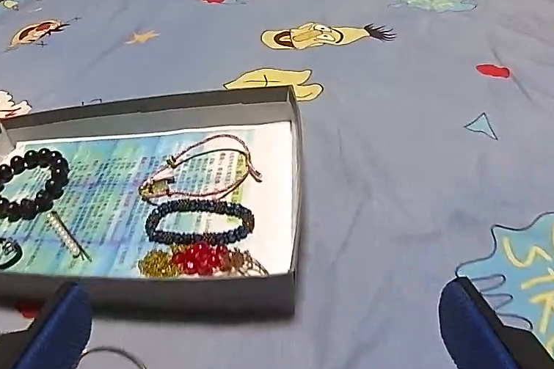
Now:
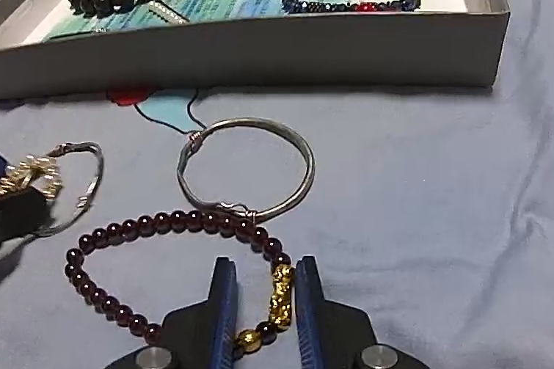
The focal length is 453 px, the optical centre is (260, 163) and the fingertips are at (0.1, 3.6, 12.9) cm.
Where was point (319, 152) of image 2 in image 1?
out of view
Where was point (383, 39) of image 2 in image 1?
[199, 292]
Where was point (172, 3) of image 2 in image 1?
[65, 215]
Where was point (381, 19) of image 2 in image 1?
[194, 282]
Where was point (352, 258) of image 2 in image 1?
out of view
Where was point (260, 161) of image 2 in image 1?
out of view
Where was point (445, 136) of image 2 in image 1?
[248, 362]
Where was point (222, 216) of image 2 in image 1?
out of view
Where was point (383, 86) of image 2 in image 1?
[211, 315]
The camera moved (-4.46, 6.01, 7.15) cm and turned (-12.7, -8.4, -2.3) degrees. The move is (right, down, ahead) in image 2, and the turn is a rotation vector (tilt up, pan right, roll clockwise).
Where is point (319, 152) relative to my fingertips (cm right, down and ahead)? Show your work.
Same point in image 1: out of view, so can't triangulate
Depth by eye: about 15.9 cm
Right of the camera = (x - centre x) * depth / focal length = (319 - 260) * 15.9 / 453 = 2.1 cm
Down from the camera = (y - centre y) * depth / focal length = (152 - 163) * 15.9 / 453 = -0.4 cm
From the fingertips = (right, down, depth) - fingertips = (2.1, -0.4, 15.9) - (0.1, 3.6, 12.9) = (2.0, -4.0, 3.0) cm
Between the fingers? no
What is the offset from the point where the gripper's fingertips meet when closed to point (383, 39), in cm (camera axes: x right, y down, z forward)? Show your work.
Same point in image 1: (199, 292)
Lens distortion: too large to triangulate
Depth by eye: about 16.0 cm
Right of the camera: about 4.6 cm
Down from the camera: about -4.6 cm
From the fingertips = (right, down, depth) - fingertips = (4.6, -4.6, 16.0) - (0.1, 3.6, 12.9) = (4.5, -8.2, 3.1) cm
Between the fingers? no
